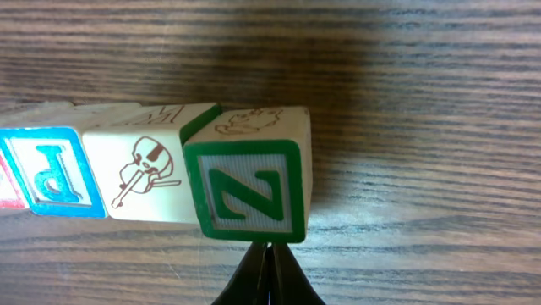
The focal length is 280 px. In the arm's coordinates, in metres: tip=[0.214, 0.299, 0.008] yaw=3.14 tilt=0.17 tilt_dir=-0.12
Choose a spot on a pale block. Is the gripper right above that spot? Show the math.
Pale block: pixel (40, 142)
Spot straight below the gripper: (275, 221)
Error right in the picture ≈ -0.065 m
Error up in the picture ≈ 0.040 m
Picture right, in the arm's axes = (cos(yaw), sin(yaw)) = (cos(3.14), sin(3.14)) = (-1.000, 0.002)
Picture up, in the arm's axes = (-sin(yaw), cos(yaw)) = (-0.002, -1.000)
Move = error right × picture right + error up × picture up = -0.065 × (-1.000, 0.002) + 0.040 × (-0.002, -1.000) = (0.065, -0.040) m
Goal = tip + move = (0.214, 0.299) + (0.065, -0.040) = (0.279, 0.259) m
Distance to move = √(0.065² + (-0.040)²) = 0.076 m
Lined up (within 0.02 m)? 0.076 ≥ 0.02, so no
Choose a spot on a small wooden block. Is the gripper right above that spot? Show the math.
Small wooden block: pixel (248, 152)
Spot straight below the gripper: (275, 221)
Error right in the picture ≈ -0.002 m
Error up in the picture ≈ 0.042 m
Picture right, in the arm's axes = (cos(yaw), sin(yaw)) = (cos(3.14), sin(3.14)) = (-1.000, 0.002)
Picture up, in the arm's axes = (-sin(yaw), cos(yaw)) = (-0.002, -1.000)
Move = error right × picture right + error up × picture up = -0.002 × (-1.000, 0.002) + 0.042 × (-0.002, -1.000) = (0.002, -0.042) m
Goal = tip + move = (0.214, 0.299) + (0.002, -0.042) = (0.216, 0.257) m
Distance to move = √(0.002² + (-0.042)²) = 0.042 m
Lined up (within 0.02 m)? 0.042 ≥ 0.02, so no
